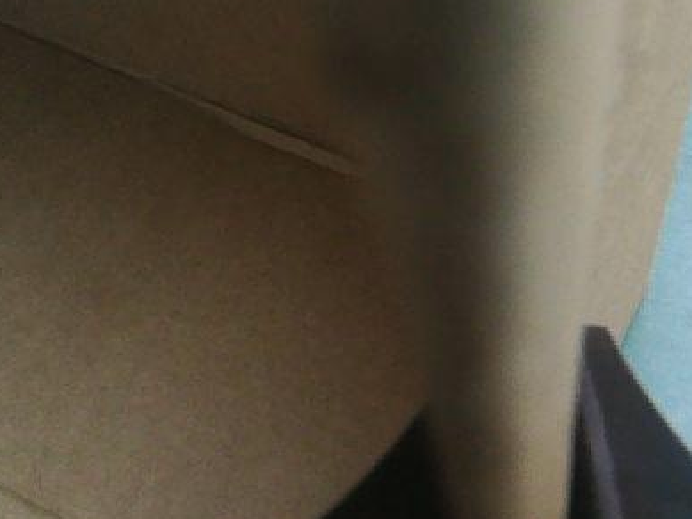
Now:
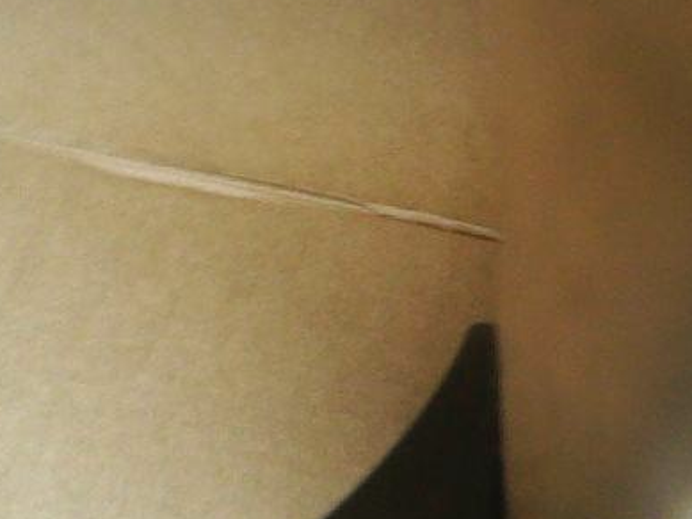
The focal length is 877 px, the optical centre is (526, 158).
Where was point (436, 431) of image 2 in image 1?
on the gripper
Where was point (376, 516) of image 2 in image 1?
on the gripper
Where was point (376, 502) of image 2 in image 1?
on the gripper
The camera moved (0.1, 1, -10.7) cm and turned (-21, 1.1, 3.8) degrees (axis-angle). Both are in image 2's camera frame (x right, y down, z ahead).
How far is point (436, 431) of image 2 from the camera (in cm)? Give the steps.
In image 1: it moves with the camera, so can't triangulate
Depth by eye ≈ 8.9 cm
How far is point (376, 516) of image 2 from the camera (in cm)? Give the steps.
In image 1: it moves with the camera, so can't triangulate
Depth by eye ≈ 7.5 cm
